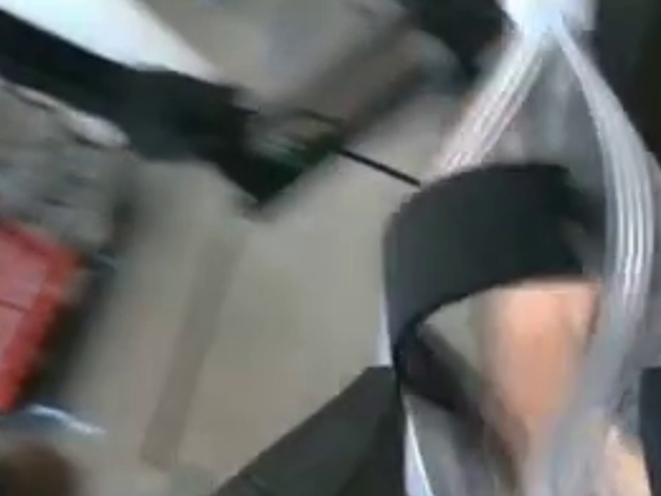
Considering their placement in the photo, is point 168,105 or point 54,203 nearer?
point 168,105

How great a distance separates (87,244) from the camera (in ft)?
12.993

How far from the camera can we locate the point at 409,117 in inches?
27.86

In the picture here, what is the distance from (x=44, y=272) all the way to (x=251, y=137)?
3249 millimetres

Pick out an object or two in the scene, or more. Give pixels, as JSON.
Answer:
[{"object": "bag", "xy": [576, 188]}]

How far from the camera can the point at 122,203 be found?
416.3 cm

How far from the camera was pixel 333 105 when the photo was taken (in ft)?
2.434

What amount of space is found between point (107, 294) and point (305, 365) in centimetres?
187.2

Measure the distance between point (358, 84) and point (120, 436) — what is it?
2.410 meters

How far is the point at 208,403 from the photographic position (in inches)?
98.92

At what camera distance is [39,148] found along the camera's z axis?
4.040 metres

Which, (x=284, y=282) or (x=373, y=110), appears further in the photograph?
(x=284, y=282)

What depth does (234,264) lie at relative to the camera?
298.8cm

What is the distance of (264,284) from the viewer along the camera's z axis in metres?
2.694

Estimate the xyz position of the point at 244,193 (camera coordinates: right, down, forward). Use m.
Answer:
(-0.076, -0.051, 0.791)

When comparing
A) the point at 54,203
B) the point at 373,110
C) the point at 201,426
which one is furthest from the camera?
the point at 54,203

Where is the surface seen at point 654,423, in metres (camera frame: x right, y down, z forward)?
(0.042, 0.023, 0.101)

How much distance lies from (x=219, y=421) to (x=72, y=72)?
1797mm
